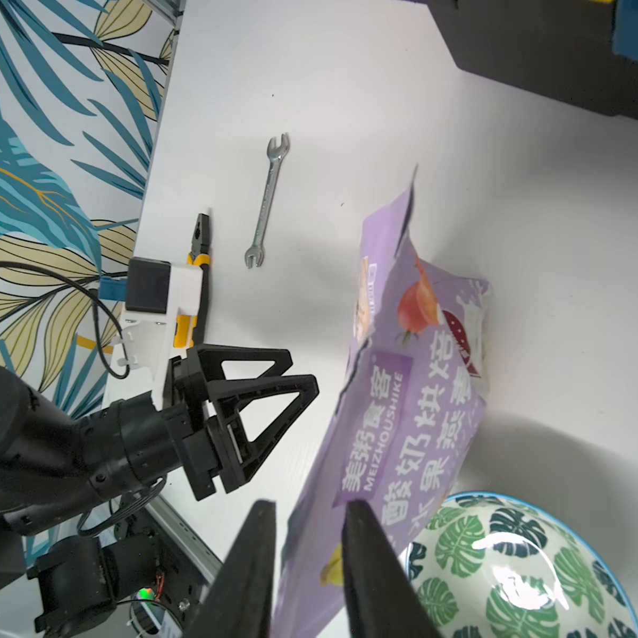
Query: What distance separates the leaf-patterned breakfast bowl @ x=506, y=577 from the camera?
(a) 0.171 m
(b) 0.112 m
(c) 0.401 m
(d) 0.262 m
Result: (d)
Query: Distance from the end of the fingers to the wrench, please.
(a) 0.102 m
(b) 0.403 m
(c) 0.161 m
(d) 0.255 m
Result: (b)
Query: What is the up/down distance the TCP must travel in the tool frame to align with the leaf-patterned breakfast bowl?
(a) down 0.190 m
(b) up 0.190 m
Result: (a)
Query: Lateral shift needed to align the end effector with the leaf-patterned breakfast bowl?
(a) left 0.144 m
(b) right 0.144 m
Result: (b)
